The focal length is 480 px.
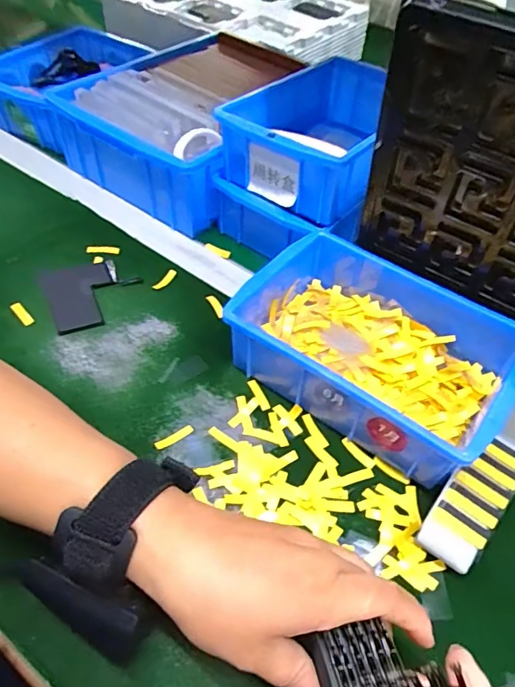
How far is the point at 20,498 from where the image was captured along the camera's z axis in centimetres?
20.6

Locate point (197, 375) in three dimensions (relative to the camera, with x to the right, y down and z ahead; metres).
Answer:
(-0.049, 0.027, 0.385)

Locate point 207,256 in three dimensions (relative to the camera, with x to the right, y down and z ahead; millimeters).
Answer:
(-51, -86, 486)

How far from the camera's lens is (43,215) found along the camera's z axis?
51.4 centimetres

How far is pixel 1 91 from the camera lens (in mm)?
560

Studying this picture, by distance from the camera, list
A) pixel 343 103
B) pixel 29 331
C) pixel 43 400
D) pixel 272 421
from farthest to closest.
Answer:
pixel 343 103 → pixel 29 331 → pixel 272 421 → pixel 43 400

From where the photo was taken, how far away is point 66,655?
9.67 inches

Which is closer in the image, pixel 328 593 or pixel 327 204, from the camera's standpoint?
pixel 328 593

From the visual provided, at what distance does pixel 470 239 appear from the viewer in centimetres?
35.0

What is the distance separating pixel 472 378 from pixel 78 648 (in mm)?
328

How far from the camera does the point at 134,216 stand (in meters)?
0.517

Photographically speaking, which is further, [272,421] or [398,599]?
[272,421]

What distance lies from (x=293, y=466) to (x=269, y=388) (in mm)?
71

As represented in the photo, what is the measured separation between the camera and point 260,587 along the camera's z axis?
195mm

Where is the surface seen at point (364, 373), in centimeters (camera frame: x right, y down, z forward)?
(8.3, 2.4, 36.5)

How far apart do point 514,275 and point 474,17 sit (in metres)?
0.167

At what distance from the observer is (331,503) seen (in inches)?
12.41

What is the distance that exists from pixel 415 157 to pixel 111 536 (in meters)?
0.297

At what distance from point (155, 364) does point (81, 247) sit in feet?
0.548

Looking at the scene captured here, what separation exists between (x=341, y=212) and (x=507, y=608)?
0.320m

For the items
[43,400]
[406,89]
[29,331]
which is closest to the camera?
[43,400]

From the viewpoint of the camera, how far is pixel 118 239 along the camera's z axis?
19.26 inches

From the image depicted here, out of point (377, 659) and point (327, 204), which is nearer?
point (377, 659)
